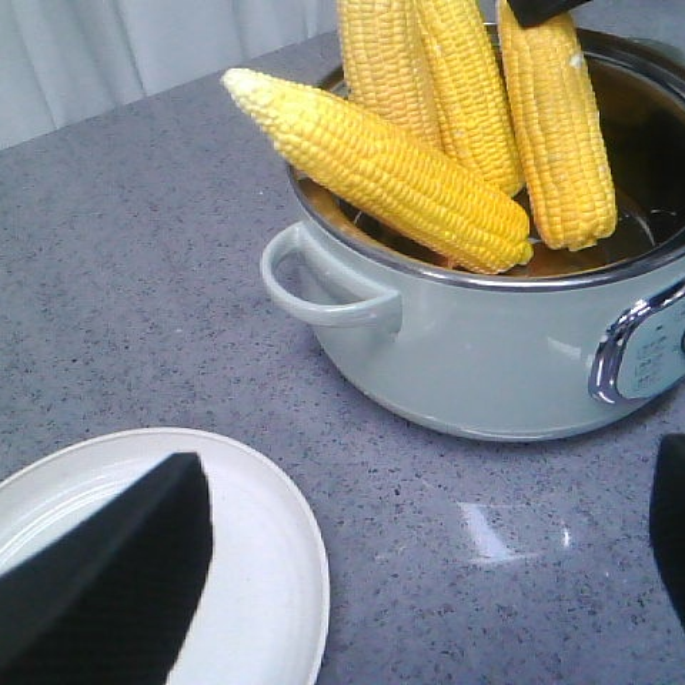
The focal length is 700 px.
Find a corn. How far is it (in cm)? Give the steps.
Position in the image: (548, 82)
Opposite edges: (516, 129), (597, 112)
Apparent span = sqrt((597 - 516)^2 + (129 - 112)^2) = 83 px
True span ≈ 4.3 cm
Depth = focal length * true span / apparent span = 700 * 4.3 / 83 = 36.3 cm
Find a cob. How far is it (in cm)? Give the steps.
Position in the image: (380, 29)
Opposite edges: (347, 80), (427, 67)
Apparent span = sqrt((427 - 347)^2 + (80 - 67)^2) = 81 px
True span ≈ 4.5 cm
Depth = focal length * true span / apparent span = 700 * 4.5 / 81 = 38.9 cm
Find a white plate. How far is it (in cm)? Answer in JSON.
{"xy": [260, 624], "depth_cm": 32.6}
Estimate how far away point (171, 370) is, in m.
0.443
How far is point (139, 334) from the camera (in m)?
0.465
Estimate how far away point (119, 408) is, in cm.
42.2
